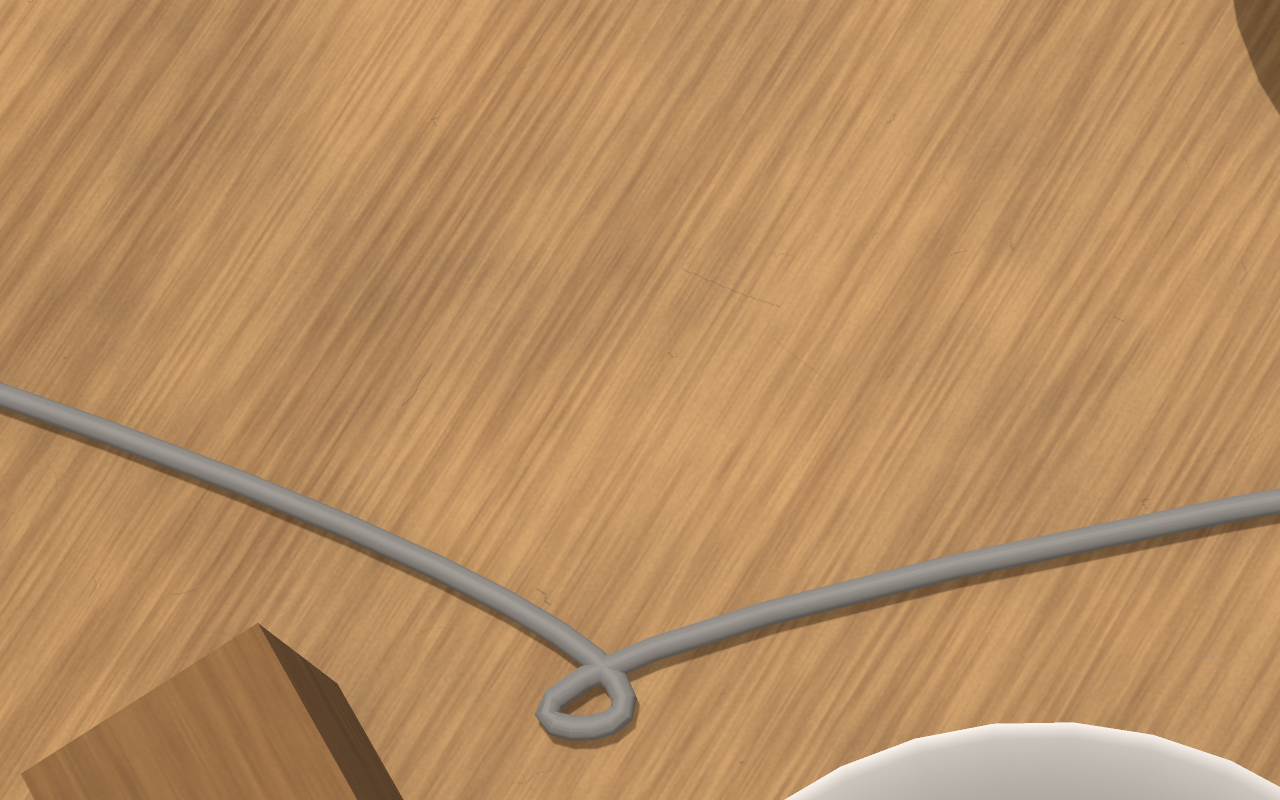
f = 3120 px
Q: Give the depth of the surface at column 358, row 529 relative to the camera. Report lengths in inches.
A: 24.3
Q: How far from the camera would you say the surface at column 253, row 652 is? Report lengths in inches.
A: 22.2
Q: How far into the scene is the surface at column 977, row 177, counting from the camera? Report lengths in inches.
A: 24.4
Q: How far away does the surface at column 926, row 540 sit from the point where this was shot? Report lengths in inches.
A: 23.6
Q: From the camera, how far is the surface at column 99, row 259? Report lengths in inches.
A: 25.6
Q: Find the distance between the surface at column 1270, row 475 and the camera. Report lengths in inches.
A: 23.2
